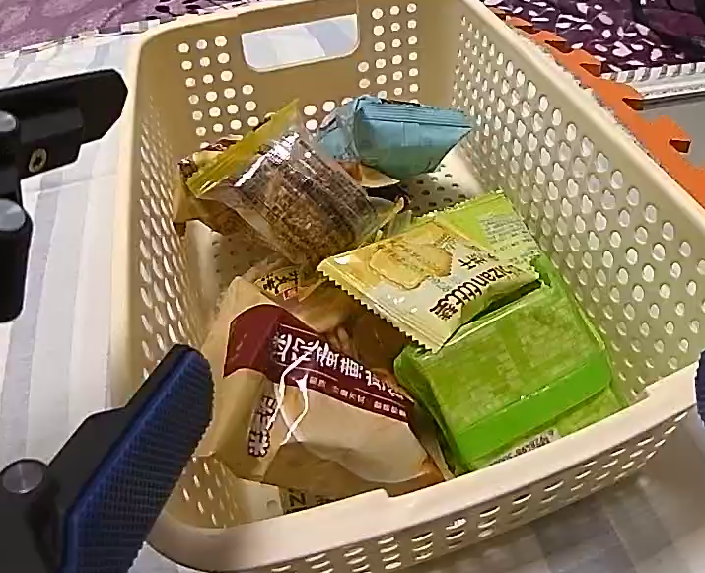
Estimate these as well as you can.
Query: Locate the basket and estimate the distance from the camera (m).
Result: (662,232), 0.20m
